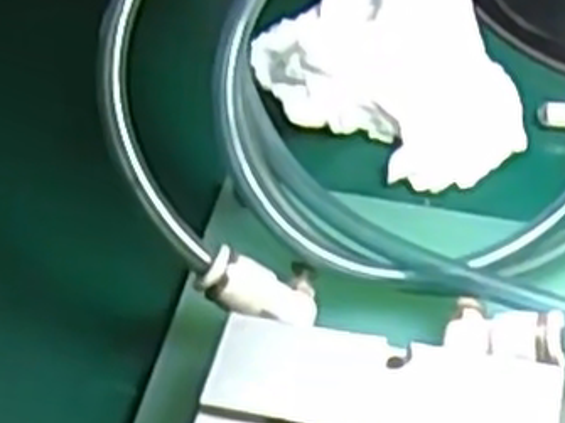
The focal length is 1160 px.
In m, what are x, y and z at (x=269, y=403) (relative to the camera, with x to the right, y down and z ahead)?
(-0.003, 0.040, 0.246)

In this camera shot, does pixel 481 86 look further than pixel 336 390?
Yes

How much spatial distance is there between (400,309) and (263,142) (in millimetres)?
52

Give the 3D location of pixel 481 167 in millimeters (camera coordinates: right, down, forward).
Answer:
(54, -12, 310)

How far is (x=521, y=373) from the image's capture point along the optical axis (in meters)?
0.245

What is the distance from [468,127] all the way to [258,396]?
0.347ft

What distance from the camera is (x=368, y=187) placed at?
309mm

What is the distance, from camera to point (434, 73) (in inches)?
12.69

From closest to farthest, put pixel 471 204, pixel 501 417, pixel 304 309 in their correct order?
pixel 501 417 < pixel 304 309 < pixel 471 204

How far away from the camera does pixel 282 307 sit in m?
0.263

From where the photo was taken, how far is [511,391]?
0.243 meters

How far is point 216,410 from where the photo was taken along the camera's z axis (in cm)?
24.5

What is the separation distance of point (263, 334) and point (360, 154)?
79mm

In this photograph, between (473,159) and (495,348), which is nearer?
(495,348)

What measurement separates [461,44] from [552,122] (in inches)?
1.51

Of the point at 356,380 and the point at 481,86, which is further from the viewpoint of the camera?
the point at 481,86

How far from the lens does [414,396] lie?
0.246 meters

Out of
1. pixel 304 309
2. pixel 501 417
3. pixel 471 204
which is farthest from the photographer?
pixel 471 204

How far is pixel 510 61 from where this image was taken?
333mm

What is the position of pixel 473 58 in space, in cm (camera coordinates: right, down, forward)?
(5.5, -4.4, 33.0)

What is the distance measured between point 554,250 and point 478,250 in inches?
0.77

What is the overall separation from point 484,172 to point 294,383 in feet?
0.305

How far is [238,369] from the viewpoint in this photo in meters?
0.251
